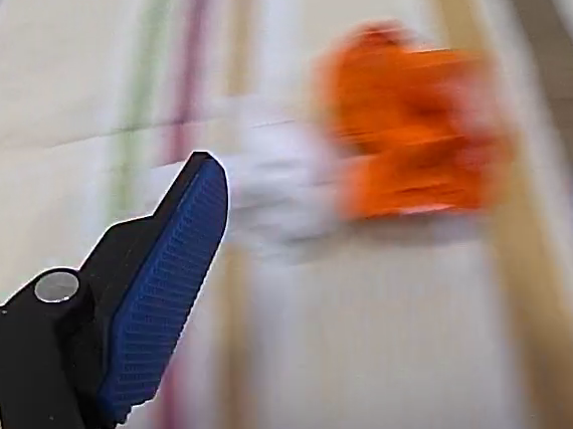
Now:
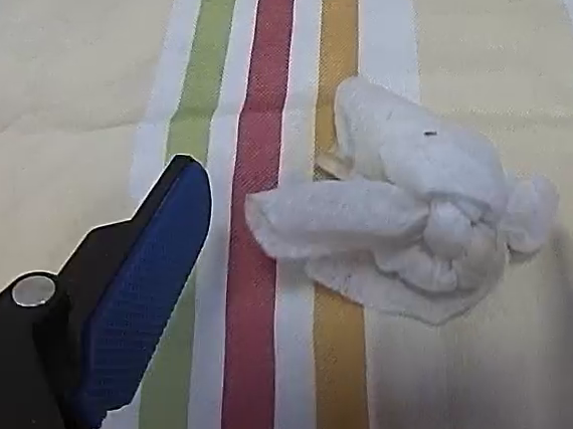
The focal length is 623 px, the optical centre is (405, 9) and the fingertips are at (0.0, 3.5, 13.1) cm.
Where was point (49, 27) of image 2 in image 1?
[26, 72]
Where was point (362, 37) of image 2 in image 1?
[258, 71]
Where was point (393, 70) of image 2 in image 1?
[277, 94]
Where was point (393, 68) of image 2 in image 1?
[277, 93]
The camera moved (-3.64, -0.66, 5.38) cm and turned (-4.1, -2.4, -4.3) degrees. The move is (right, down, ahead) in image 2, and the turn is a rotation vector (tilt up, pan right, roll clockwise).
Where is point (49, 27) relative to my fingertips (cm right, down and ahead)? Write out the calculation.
In image 1: (26, 72)
Lens distortion: too large to triangulate
Estimated depth ≈ 19.1 cm
Right of the camera ≈ -12.4 cm
Down from the camera ≈ 0.6 cm
Offset = (right, down, depth) − fingertips = (-12.4, 0.6, 19.1) − (0.0, 3.5, 13.1) = (-12.4, -2.9, 6.0) cm
Would closing now pinch that exact spot? no
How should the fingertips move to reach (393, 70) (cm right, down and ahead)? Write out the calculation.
In image 1: (277, 94)
Lens distortion: small
Corrected for the turn = (277, 94) rotated by (4.1, 2.4, 4.3) degrees = (300, 40)
Parallax in x = 300 − 393 = -93 px
Pixels from centre = 300 − 405 = -105 px
Depth = (focal length × move right − pixels from centre × move ahead) / parallax = (623 × (-3.64) − (-105) × 5.38) / (-93) = (-2267.72 − (-564.9)) / (-93) = -1702.82 / (-93) = 18.3 cm
Right of the camera = (x − centre x) × depth / focal length = (393 − 405) × 18.3 / 623 = -0.4 cm
Down from the camera = (y − centre y) × depth / focal length = (70 − 9) × 18.3 / 623 = 1.8 cm
Offset = (right, down, depth) − fingertips = (-0.4, 1.8, 18.3) − (0.0, 3.5, 13.1) = (-0.4, -1.7, 5.2) cm
Would closing now pinch that exact spot? no
